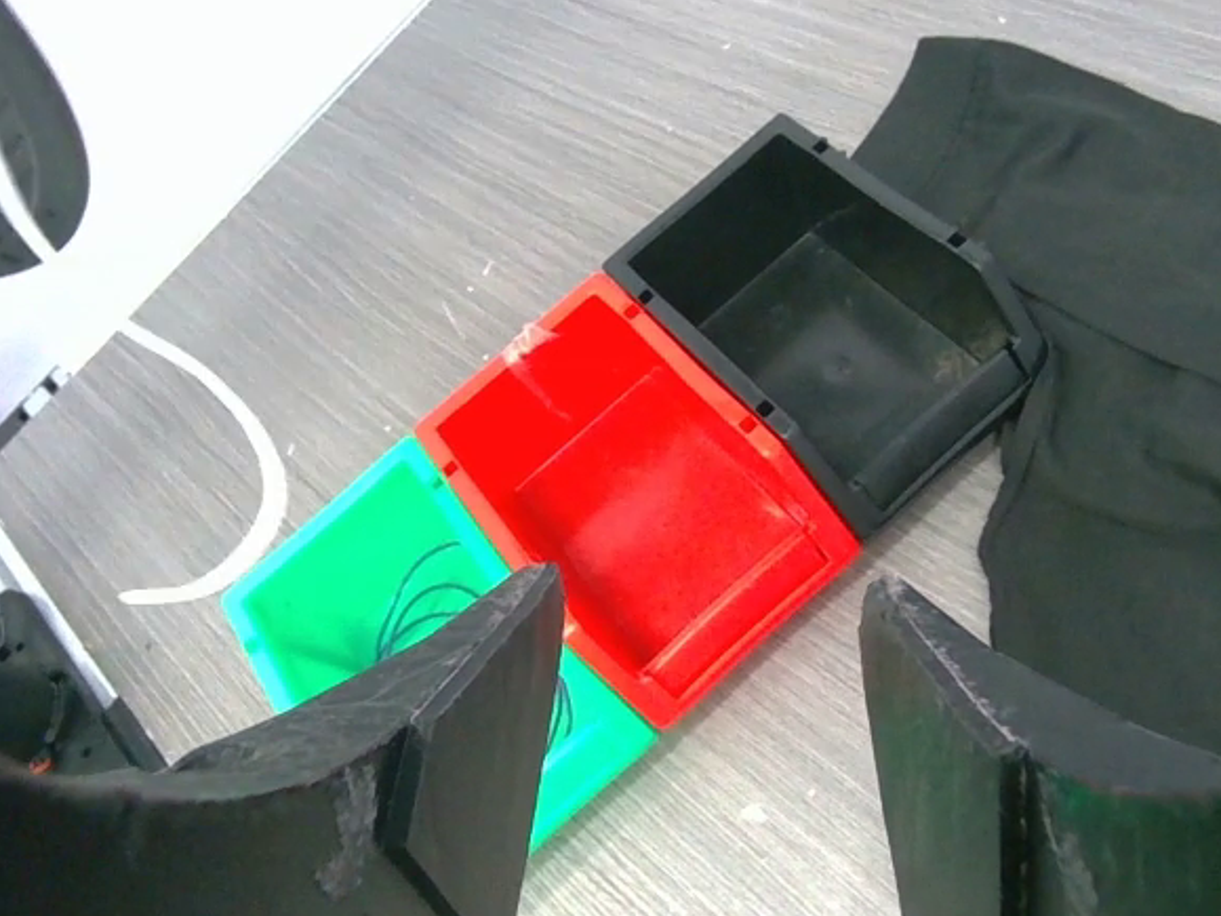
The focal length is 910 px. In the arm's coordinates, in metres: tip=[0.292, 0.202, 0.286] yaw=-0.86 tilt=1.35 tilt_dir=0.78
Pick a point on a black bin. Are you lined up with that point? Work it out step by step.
Black bin: pixel (838, 304)
Going straight down, the gripper lands at: (890, 807)
Offset right in the picture ≈ -0.006 m
Offset up in the picture ≈ 0.254 m
Picture right, in the arm's axes = (cos(yaw), sin(yaw)) = (cos(-0.86), sin(-0.86)) = (0.652, -0.758)
Picture up, in the arm's axes = (-sin(yaw), cos(yaw)) = (0.758, 0.652)
Move = offset right * picture right + offset up * picture up = -0.006 * (0.652, -0.758) + 0.254 * (0.758, 0.652) = (0.189, 0.170) m
New position = tip + move = (0.292, 0.202) + (0.189, 0.170) = (0.481, 0.372) m
Distance to move = sqrt(0.189^2 + 0.170^2) = 0.254 m
Lined up (within 0.02 m)? 0.254 >= 0.02, so no
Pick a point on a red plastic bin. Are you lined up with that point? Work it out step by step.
Red plastic bin: pixel (622, 476)
Going straight down, the gripper lands at: (890, 807)
Offset right in the picture ≈ -0.127 m
Offset up in the picture ≈ 0.170 m
Picture right, in the arm's axes = (cos(yaw), sin(yaw)) = (cos(-0.86), sin(-0.86)) = (0.652, -0.758)
Picture up, in the arm's axes = (-sin(yaw), cos(yaw)) = (0.758, 0.652)
Move = offset right * picture right + offset up * picture up = -0.127 * (0.652, -0.758) + 0.170 * (0.758, 0.652) = (0.046, 0.207) m
New position = tip + move = (0.292, 0.202) + (0.046, 0.207) = (0.338, 0.409) m
Distance to move = sqrt(0.046^2 + 0.207^2) = 0.212 m
Lined up (within 0.02 m)? 0.212 >= 0.02, so no
